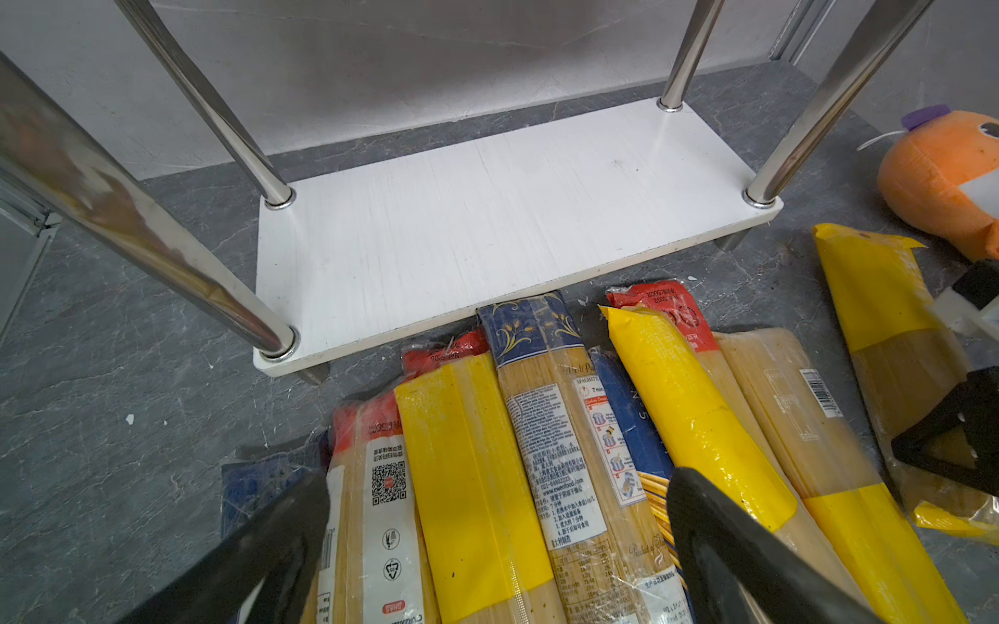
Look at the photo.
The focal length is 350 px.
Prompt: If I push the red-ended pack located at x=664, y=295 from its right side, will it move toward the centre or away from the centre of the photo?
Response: toward the centre

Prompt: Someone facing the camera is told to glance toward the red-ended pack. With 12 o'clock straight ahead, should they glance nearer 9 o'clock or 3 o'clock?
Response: 9 o'clock

